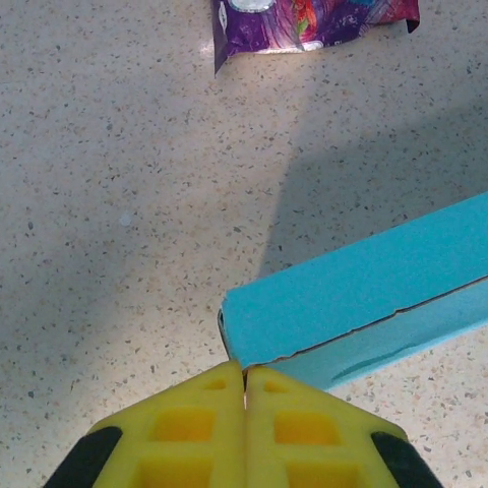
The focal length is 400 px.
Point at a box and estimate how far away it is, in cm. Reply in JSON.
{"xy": [377, 300], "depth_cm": 10.4}
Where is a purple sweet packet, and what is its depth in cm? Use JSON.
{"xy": [248, 25], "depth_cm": 25.1}
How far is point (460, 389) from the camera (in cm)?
21.6
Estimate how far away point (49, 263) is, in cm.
25.1
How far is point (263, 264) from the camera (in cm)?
24.2
